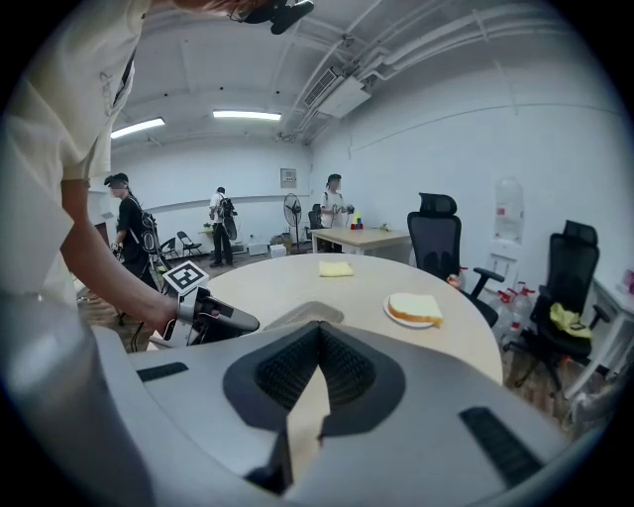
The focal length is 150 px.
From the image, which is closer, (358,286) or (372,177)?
(358,286)

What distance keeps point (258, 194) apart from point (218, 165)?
4.063 ft

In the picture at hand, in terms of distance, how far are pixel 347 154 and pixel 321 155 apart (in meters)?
1.049

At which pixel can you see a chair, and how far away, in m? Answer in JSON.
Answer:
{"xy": [440, 239], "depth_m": 0.895}

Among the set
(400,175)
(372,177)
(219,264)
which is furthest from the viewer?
(219,264)

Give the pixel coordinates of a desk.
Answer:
(362, 239)

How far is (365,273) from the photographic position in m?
0.617

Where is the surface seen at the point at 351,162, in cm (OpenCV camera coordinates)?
(62.4, -167.3, 251.1)

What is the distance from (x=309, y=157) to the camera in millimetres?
3862

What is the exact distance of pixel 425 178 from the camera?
144.1 centimetres

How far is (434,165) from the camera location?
1.297 metres

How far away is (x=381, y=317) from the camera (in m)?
0.348

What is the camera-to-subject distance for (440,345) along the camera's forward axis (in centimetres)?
23.2

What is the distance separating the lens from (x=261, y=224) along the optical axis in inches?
150.38

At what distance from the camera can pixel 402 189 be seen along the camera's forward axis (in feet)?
5.745

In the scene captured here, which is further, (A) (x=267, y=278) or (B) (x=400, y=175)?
(B) (x=400, y=175)

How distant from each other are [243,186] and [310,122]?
2251 millimetres

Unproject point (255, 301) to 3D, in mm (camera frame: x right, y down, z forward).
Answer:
(-199, 156, 444)

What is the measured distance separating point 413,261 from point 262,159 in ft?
13.132
